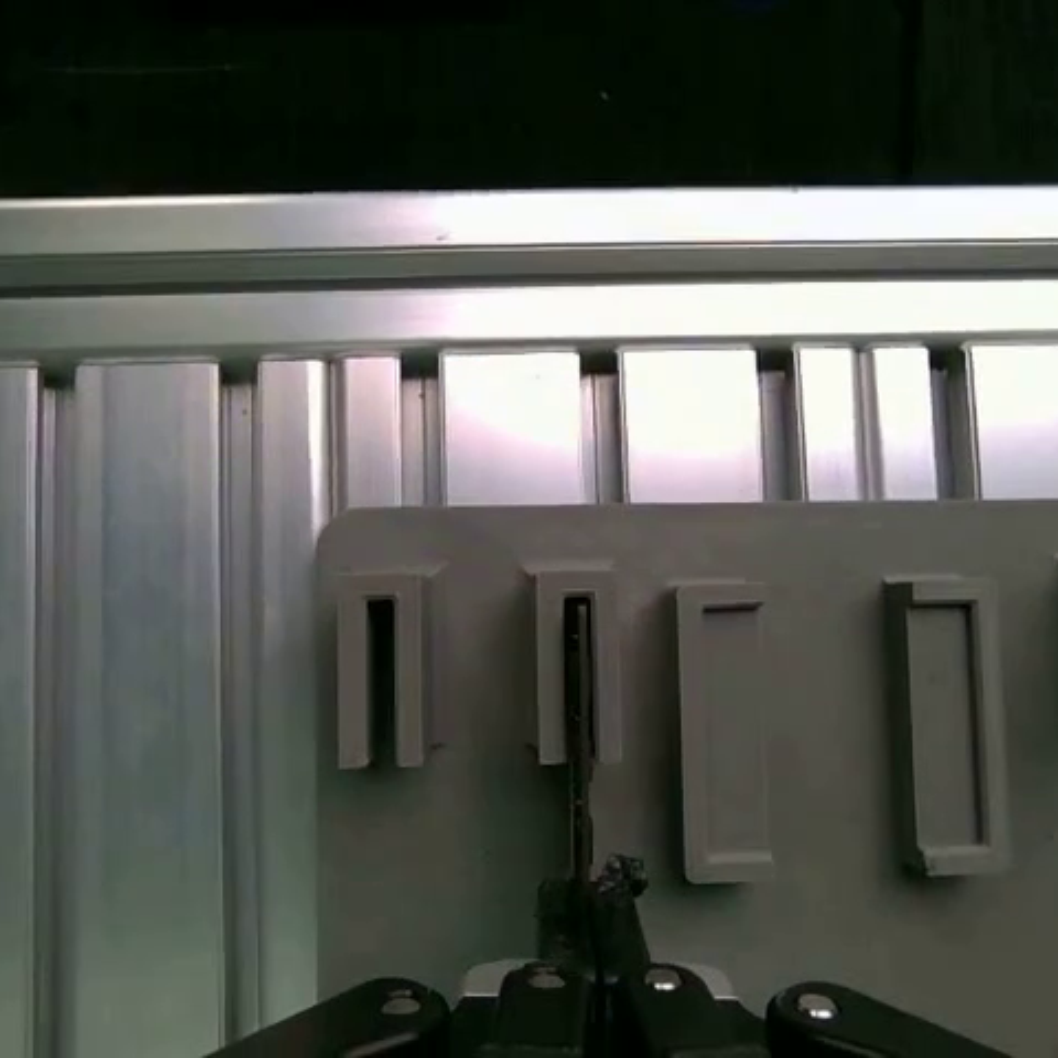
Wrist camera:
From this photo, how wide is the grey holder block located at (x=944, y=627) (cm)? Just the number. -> 2.1
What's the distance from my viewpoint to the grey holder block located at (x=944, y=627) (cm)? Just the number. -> 17.6
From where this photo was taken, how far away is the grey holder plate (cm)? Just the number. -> 18.2
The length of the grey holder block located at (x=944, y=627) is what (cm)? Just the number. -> 5.9
